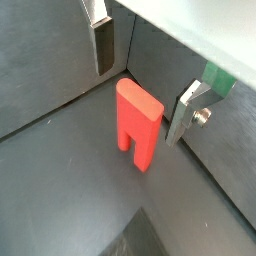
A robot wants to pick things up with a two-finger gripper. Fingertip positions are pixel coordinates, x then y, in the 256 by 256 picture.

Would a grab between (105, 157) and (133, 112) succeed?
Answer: No

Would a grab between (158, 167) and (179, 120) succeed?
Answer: No

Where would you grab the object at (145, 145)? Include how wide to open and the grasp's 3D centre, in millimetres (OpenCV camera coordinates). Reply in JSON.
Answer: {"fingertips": [[108, 104], [167, 132]], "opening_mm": 85, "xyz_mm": [16, -11, 210]}

